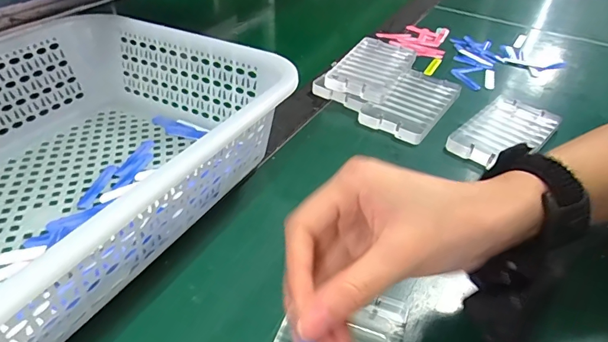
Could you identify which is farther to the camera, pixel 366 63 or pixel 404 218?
pixel 366 63

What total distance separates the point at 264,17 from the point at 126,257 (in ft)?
5.962

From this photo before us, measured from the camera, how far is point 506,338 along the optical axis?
0.715 feet

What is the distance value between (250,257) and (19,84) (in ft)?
0.900

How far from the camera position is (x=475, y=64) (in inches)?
20.35

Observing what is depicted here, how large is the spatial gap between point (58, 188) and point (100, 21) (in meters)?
0.171

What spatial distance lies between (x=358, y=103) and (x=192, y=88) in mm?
164

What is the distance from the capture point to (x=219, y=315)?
10.24 inches

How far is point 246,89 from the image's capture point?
0.370 metres

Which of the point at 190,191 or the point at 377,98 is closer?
the point at 190,191

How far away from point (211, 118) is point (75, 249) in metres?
0.212

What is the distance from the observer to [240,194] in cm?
34.2

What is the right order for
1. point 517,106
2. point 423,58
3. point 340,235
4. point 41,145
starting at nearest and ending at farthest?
point 340,235 → point 41,145 → point 517,106 → point 423,58

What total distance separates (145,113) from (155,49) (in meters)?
0.064

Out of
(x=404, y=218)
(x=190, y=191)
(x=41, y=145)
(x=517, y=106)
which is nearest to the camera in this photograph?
(x=404, y=218)

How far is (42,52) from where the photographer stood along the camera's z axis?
0.403 m

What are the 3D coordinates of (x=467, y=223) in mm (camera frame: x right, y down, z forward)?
(70, 23, 181)

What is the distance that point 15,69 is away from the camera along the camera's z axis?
1.267 feet

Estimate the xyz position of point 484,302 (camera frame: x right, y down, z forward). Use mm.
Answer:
(96, 70, 224)

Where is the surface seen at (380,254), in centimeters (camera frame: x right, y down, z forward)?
(3.2, 3.5, 17.7)

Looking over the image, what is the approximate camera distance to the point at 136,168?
1.194 ft

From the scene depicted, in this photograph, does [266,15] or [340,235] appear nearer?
[340,235]

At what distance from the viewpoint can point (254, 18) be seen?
6.290 feet
